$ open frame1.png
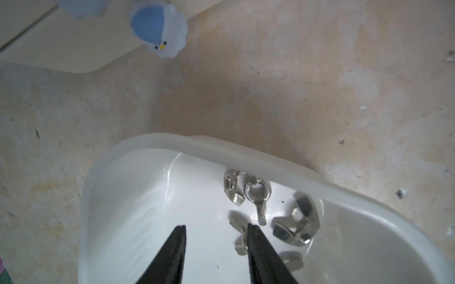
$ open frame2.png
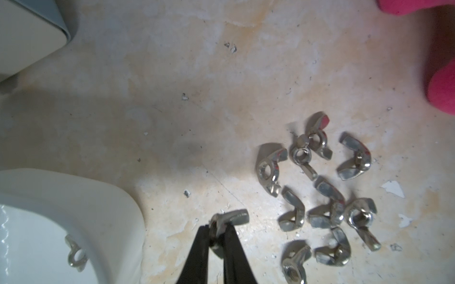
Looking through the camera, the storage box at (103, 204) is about 10.9 cm away.
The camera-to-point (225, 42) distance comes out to 13.1 cm.
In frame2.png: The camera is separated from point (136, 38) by 13.2 cm.
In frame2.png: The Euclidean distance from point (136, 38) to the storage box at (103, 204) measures 12.6 cm.
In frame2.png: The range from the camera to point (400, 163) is 13.8 cm.
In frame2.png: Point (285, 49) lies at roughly 13.1 cm from the camera.
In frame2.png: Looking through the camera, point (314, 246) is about 14.7 cm away.
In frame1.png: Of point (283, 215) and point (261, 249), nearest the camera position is point (261, 249).
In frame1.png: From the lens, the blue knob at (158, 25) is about 8.2 cm away.
